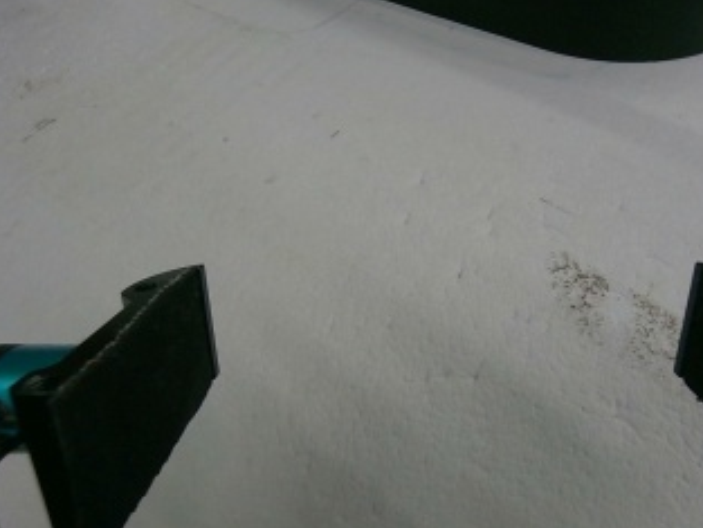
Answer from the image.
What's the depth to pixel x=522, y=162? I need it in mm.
Approximately 175 millimetres.
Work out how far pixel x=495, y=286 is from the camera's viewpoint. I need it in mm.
Its depth is about 148 millimetres.
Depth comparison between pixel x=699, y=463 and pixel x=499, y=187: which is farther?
Pixel x=499, y=187 is deeper.
